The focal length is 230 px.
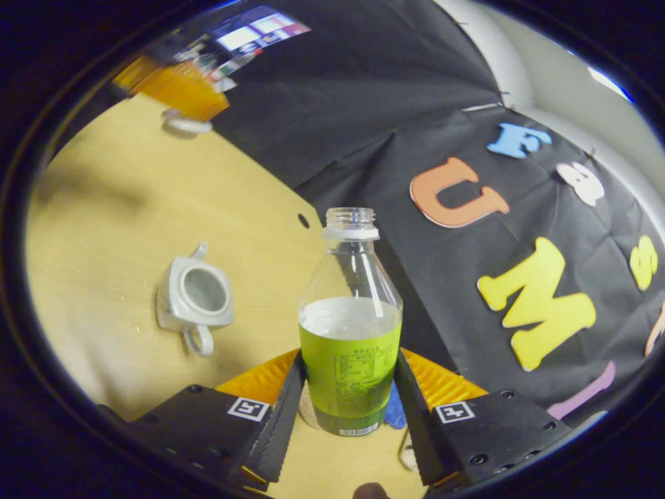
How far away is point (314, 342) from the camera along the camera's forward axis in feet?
0.350

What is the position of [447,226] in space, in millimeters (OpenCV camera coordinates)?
(368, -87, 641)

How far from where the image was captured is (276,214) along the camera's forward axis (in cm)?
62.8

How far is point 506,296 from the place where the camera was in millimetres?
465

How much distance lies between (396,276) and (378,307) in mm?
566

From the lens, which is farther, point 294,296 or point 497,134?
point 497,134

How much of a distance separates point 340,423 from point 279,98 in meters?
1.064

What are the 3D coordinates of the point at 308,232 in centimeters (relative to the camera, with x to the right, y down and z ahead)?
(-8.1, -6.5, 74.2)

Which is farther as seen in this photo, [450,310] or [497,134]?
[497,134]

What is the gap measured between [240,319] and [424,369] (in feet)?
0.858

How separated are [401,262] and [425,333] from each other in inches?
9.98

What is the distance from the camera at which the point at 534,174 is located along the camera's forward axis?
0.570 meters

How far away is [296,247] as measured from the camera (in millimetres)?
601

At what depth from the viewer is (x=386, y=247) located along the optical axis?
701mm

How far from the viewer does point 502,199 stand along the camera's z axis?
1.954 ft

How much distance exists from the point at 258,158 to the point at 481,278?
3.231 feet

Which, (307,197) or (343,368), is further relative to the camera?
(307,197)

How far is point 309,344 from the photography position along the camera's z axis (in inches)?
4.32

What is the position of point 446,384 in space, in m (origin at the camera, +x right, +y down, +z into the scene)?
(0.054, 0.075, 0.078)

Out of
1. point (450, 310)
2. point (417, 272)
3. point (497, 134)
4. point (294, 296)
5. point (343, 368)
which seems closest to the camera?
point (343, 368)

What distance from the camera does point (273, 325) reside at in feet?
1.079

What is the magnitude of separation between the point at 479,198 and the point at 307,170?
77.1cm

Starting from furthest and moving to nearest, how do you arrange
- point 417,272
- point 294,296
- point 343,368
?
point 417,272 → point 294,296 → point 343,368
